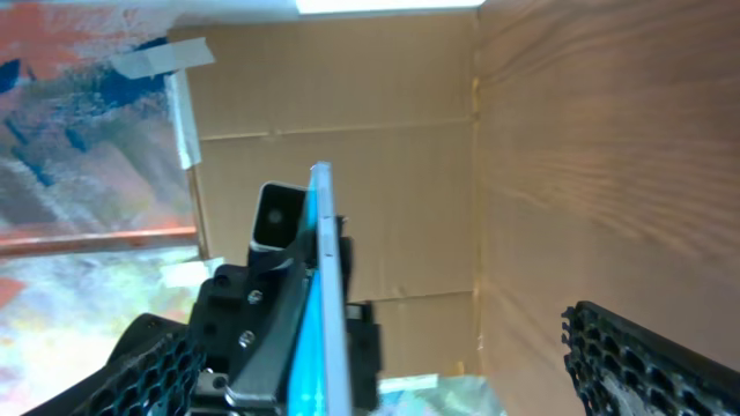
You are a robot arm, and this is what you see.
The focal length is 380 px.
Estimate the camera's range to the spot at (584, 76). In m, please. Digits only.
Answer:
0.423
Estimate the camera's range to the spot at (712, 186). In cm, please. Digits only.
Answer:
28.4
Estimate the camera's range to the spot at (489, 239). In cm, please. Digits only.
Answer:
76.0
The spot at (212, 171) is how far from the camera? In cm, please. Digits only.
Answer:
77.1
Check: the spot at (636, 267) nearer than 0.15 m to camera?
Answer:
No
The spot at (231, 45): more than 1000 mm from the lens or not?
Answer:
No
